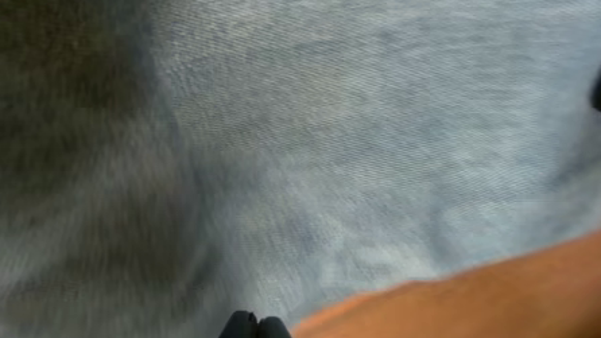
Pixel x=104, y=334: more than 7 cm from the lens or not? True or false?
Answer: True
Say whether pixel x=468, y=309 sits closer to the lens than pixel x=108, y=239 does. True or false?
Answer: False
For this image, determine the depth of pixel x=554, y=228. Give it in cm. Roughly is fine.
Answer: 25
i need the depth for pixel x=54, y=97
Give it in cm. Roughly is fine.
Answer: 11
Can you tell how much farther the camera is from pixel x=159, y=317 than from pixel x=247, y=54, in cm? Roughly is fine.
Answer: 3
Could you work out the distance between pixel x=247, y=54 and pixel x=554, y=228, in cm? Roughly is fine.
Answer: 21
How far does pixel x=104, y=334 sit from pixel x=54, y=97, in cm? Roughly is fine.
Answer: 9
